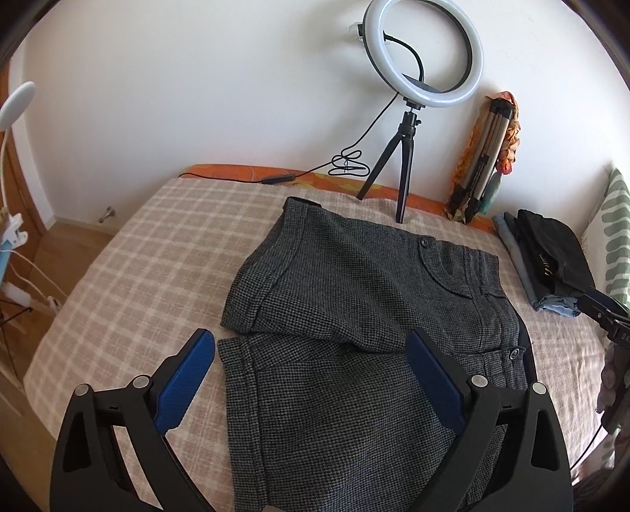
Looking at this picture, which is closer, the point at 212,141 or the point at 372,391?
the point at 372,391

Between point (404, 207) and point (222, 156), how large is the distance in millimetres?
431

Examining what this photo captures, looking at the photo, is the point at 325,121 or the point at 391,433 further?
the point at 325,121

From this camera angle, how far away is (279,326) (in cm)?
21.7

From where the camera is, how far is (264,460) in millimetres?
145

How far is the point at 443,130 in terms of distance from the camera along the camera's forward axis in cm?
39.4

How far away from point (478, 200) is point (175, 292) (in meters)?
0.564

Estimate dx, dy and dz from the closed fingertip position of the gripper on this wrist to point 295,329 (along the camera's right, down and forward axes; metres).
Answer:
(-0.014, 0.026, 0.085)

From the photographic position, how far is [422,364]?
87mm

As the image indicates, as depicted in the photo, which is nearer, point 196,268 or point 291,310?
point 291,310

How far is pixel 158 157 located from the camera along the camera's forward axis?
0.533m

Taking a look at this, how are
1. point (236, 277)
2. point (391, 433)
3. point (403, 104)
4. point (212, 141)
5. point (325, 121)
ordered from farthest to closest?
point (212, 141)
point (325, 121)
point (403, 104)
point (236, 277)
point (391, 433)

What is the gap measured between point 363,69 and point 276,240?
0.369 m

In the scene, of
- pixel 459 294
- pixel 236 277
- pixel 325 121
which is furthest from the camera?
pixel 325 121

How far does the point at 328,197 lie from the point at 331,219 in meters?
0.112

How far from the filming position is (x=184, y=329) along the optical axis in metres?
0.235

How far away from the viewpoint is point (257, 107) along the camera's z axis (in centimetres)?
42.9

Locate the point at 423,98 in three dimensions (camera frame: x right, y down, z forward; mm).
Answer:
(190, -275, 307)

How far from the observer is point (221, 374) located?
20.6 cm

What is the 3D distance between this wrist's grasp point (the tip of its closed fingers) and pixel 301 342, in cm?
10.1

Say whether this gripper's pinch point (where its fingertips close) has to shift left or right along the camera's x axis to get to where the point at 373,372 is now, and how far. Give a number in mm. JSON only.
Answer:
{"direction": "right", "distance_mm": 57}

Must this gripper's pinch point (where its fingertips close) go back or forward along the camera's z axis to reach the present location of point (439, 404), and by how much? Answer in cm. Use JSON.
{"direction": "back", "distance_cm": 6.3}

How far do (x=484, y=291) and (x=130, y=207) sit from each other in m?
1.008

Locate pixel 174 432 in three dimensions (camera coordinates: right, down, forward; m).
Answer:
(-0.126, 0.159, 0.156)

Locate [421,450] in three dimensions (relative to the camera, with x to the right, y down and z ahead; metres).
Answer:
(0.099, 0.169, 0.150)

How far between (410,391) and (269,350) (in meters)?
0.139

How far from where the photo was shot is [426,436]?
0.524 feet
